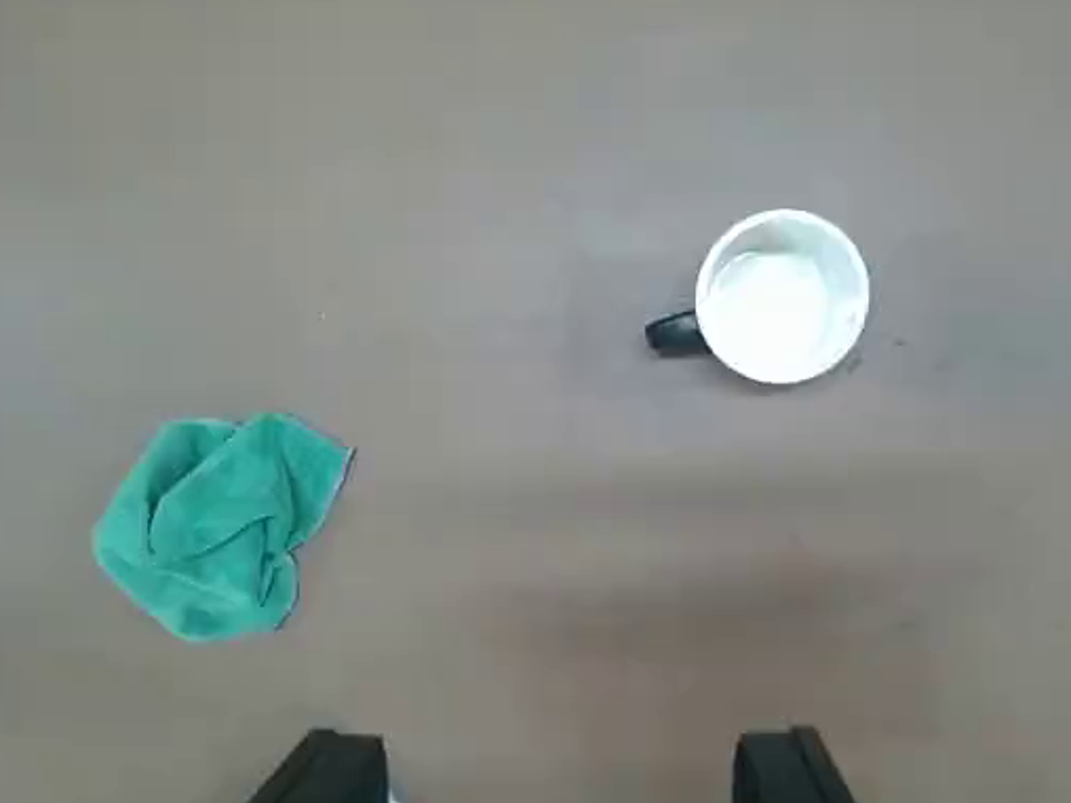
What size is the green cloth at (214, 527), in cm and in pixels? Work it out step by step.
Physical size ≈ 16.1 cm
Opposite edges: (163, 623), (275, 415)
Size in the image = √((275 - 163)² + (623 - 415)²) = 236 px
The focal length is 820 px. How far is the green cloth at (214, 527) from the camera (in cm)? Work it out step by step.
Depth = focal length × physical size / size in the image = 820 × 16.1 / 236 = 55.9 cm
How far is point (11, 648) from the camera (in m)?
0.601
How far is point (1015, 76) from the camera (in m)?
0.506
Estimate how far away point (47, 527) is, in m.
0.585
